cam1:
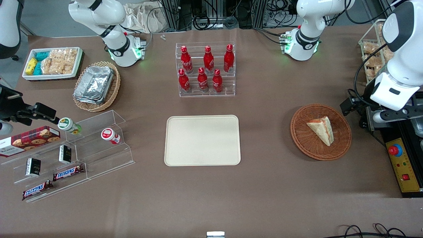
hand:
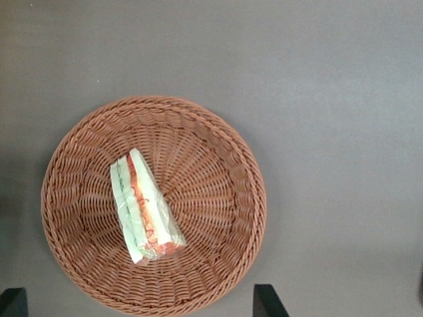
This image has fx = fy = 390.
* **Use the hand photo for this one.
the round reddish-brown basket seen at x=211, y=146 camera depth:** 528 millimetres
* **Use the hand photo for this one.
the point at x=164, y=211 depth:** 493 millimetres
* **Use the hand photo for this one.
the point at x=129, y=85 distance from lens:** 532 millimetres
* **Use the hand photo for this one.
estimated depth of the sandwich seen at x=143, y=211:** 481 millimetres
